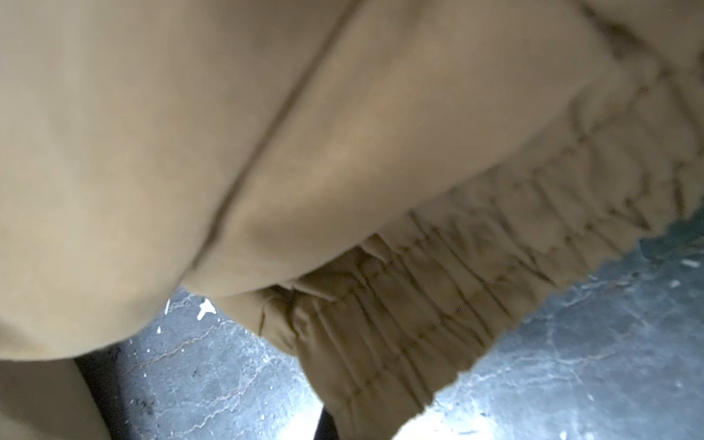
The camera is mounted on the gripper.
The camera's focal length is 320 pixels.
Length of the straight line joining the surface at <473, 413> and the surface at <679, 260>? Approximately 0.083 metres.
ok so the surface at <81, 394> and the surface at <366, 384>, which one is further away from the camera in this shot The surface at <81, 394>.
I'm trying to tell which is farther from the camera, the surface at <288, 366> or the surface at <473, 413>. The surface at <288, 366>.
